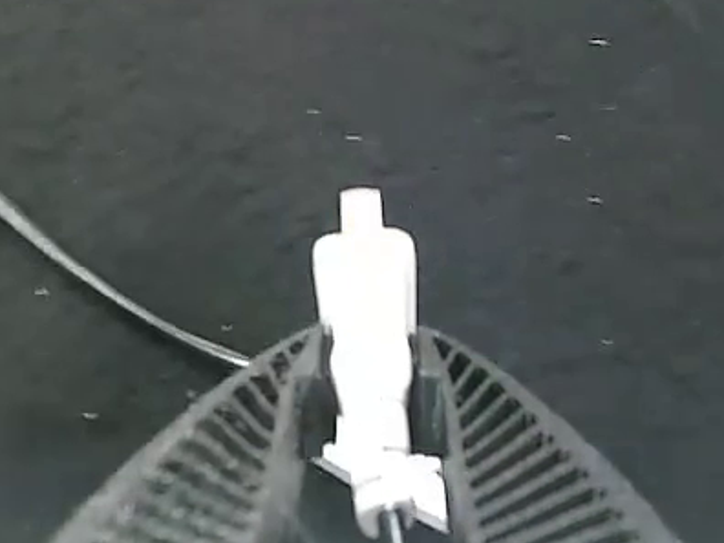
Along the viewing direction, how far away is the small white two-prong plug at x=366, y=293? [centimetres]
12.4

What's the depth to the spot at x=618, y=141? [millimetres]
250

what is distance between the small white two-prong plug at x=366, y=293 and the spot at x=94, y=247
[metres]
0.136

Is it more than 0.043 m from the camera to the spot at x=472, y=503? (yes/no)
yes

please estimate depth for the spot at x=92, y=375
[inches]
8.8

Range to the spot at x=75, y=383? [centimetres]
22.4

